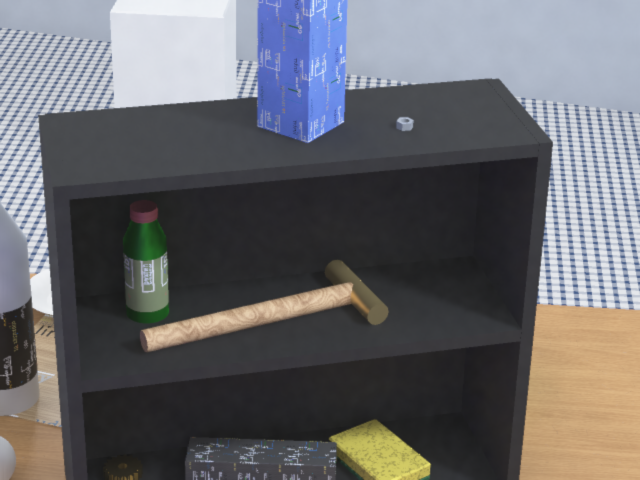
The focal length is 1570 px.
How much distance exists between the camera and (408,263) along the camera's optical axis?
1905mm

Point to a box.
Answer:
(259, 459)

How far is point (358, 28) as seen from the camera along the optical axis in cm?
490.1

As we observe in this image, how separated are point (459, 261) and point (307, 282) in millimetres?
193

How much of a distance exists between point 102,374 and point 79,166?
9.27 inches

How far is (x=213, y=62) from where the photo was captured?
3.766 meters

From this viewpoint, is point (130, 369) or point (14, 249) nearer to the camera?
point (130, 369)

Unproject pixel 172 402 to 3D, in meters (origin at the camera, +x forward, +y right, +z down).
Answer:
(1.924, -0.181, 0.199)

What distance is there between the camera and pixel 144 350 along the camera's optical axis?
1722mm

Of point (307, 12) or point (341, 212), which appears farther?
point (341, 212)

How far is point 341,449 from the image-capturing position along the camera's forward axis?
6.313 ft

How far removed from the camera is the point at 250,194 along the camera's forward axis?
1810 millimetres

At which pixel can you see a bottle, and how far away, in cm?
[145,265], 173.7 cm

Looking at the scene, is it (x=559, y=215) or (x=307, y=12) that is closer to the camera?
(x=307, y=12)

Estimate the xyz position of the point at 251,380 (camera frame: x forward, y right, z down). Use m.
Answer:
(1.936, -0.084, 0.173)

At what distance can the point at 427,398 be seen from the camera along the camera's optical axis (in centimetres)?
201.4

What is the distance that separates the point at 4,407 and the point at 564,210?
2.437 m

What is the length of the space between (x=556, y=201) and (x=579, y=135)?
44.0cm

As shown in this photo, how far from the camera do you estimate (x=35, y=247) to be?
3.971 metres
